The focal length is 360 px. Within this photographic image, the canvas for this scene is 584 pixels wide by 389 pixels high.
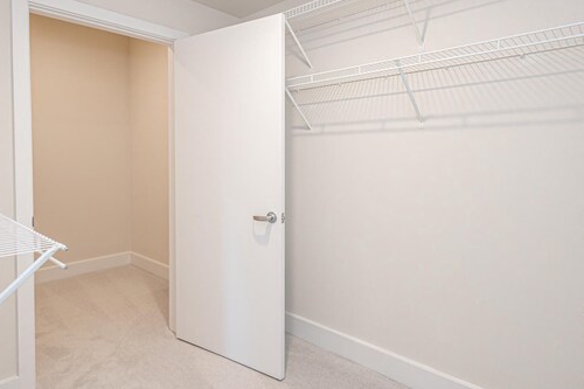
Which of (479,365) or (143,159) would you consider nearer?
(479,365)

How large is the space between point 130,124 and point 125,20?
2.08m

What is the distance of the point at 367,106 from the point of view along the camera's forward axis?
2126 mm

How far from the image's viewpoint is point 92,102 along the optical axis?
370cm

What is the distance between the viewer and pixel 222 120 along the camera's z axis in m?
2.18

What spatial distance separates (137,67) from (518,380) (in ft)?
13.4

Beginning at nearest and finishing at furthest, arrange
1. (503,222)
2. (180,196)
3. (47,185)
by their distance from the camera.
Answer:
(503,222) < (180,196) < (47,185)

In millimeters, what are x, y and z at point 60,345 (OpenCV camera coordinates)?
(-1507, 973, 2371)

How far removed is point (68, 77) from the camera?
3.51 m

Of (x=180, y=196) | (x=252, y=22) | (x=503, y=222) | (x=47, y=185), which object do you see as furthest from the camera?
(x=47, y=185)

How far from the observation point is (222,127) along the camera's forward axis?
218cm

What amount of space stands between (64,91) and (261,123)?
2633mm

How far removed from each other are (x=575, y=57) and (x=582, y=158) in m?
0.41

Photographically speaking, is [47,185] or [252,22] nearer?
[252,22]

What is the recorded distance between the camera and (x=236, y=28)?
2.08m

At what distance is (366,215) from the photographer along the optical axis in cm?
219

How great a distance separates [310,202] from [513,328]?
130 centimetres

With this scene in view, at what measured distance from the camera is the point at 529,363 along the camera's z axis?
167 cm

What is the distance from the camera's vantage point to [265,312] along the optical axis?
2.11m

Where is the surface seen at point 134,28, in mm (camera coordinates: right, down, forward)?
(-977, -1031, 2164)

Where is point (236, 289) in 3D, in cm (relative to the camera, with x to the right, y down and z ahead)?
(-34, 57, 222)

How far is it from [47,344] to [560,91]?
3176 mm

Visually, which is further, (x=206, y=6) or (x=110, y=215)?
(x=110, y=215)
